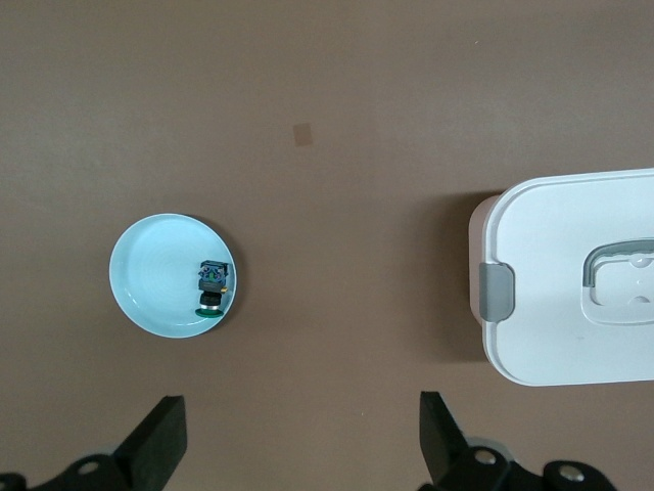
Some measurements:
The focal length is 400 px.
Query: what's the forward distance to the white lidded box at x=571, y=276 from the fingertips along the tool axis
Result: 26.4 centimeters.
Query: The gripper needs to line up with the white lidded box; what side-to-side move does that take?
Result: Right by 27.2 centimeters.
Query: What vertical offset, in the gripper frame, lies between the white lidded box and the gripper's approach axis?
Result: Up by 1.0 centimeters.
